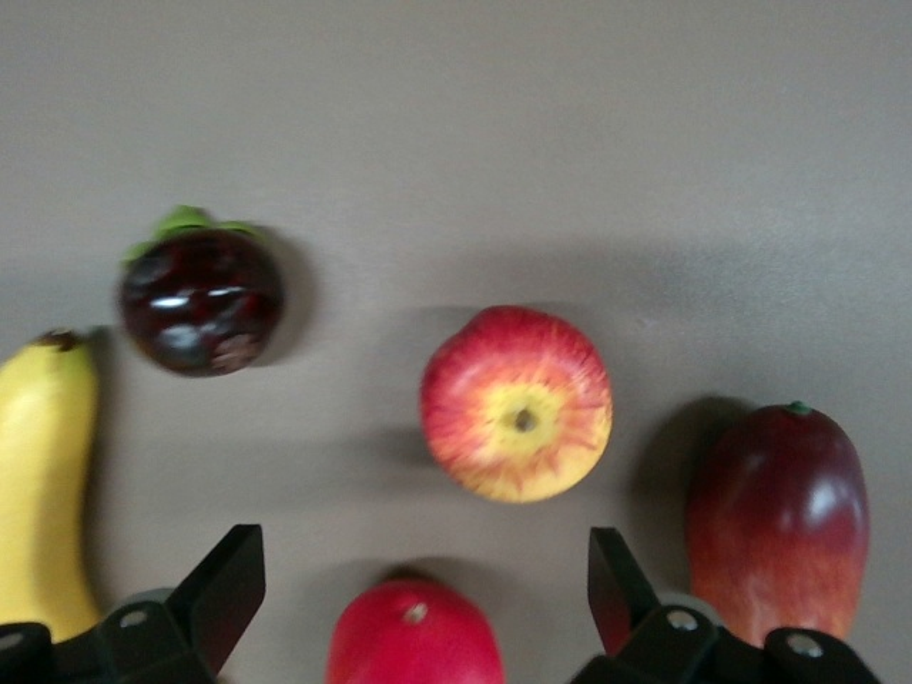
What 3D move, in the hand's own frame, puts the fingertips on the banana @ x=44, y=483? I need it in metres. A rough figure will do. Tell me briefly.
It needs 0.16 m left, 0.00 m up and 0.06 m forward.
